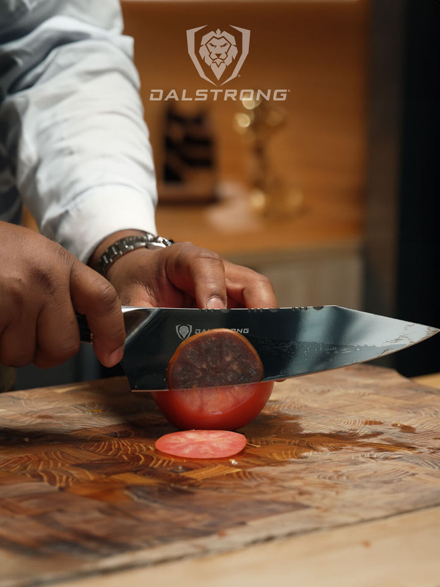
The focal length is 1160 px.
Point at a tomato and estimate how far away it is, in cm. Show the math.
Position in the image: (214, 406)
Edges: (160, 409), (266, 401)
Apparent size = sqrt((266 - 160)**2 + (409 - 401)**2) = 106 px
True size ~ 7.3 cm
Distance from the camera = focal length * true size / apparent size = 1160 * 7.3 / 106 = 79.9 cm
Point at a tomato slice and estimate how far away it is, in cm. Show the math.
Position in the image: (201, 444)
Edges: (156, 444), (245, 443)
Apparent size = sqrt((245 - 156)**2 + (444 - 443)**2) = 89 px
True size ~ 5.9 cm
Distance from the camera = focal length * true size / apparent size = 1160 * 5.9 / 89 = 76.9 cm
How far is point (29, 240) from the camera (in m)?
0.721
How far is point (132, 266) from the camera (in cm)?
87.9
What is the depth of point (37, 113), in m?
0.988
